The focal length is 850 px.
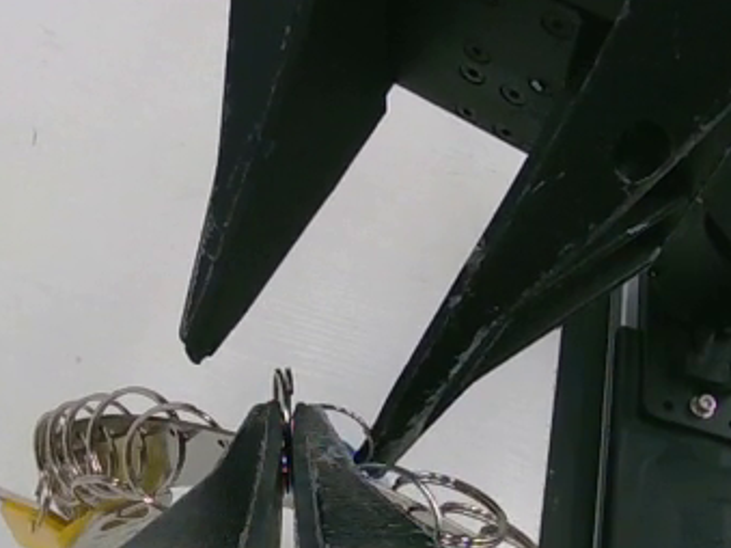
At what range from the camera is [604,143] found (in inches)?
5.04

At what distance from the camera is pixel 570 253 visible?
0.449 feet

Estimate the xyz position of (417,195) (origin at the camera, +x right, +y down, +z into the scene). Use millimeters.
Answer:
(32, -50, 558)

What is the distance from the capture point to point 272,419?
0.136 metres

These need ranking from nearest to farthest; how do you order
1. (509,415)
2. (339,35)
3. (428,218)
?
(339,35)
(509,415)
(428,218)

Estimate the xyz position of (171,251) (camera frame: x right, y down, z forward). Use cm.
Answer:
(-11.4, -1.3, 48.9)

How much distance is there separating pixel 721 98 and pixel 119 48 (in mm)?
522

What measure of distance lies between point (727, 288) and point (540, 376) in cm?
11.6

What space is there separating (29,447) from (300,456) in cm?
33.1

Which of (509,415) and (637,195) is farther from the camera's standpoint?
(509,415)

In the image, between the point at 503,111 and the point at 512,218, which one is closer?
the point at 512,218

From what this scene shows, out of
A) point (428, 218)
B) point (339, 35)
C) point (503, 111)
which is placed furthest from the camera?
point (428, 218)

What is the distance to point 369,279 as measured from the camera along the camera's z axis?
510 millimetres

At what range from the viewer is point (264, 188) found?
160 millimetres

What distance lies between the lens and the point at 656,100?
0.122 metres

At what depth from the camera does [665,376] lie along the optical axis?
1.669ft

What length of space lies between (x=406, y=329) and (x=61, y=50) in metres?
0.299

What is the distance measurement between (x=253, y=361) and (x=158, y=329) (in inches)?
2.17

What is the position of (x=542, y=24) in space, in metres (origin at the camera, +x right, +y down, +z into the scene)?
(0.032, -0.046, 0.163)

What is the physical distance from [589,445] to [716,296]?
0.115m

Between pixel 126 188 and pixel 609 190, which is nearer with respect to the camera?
pixel 609 190

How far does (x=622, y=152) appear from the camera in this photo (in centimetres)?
12.9

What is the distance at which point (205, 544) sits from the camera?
0.084m
